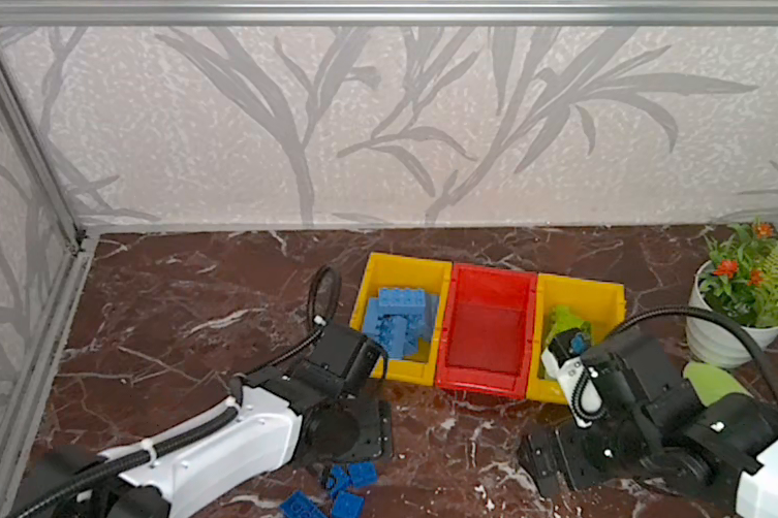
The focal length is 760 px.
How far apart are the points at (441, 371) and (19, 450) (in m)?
0.571
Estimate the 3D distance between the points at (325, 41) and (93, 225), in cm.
52.3
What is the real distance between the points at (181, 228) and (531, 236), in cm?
57.2
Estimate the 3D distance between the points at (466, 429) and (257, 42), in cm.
58.6
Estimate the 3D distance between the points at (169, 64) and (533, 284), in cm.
58.4
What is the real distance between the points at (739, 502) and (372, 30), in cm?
73.5
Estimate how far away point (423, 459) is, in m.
0.972
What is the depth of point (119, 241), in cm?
122.3
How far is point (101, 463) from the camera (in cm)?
49.8
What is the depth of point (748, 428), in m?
0.566
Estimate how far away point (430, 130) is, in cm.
112.8
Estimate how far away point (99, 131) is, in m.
1.125
